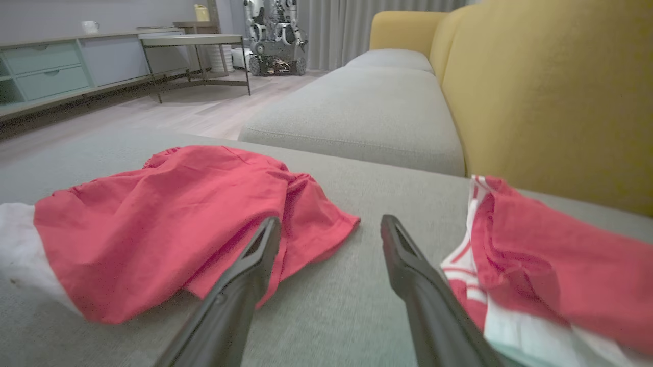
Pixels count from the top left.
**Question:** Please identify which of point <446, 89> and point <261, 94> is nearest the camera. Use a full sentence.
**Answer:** The nearer to the camera, of point <446, 89> and point <261, 94>, is point <446, 89>.

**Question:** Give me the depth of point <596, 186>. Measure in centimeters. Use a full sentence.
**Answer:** Looking through the camera, point <596, 186> is about 40.3cm away.

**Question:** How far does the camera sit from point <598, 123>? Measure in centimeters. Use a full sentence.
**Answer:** In this image, the depth of point <598, 123> is roughly 35.8cm.

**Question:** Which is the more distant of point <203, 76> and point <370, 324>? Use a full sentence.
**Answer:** Of the pair point <203, 76> and point <370, 324>, the one farther out is point <203, 76>.

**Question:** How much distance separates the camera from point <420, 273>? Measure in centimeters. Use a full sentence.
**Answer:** Looking through the camera, point <420, 273> is about 7.9cm away.

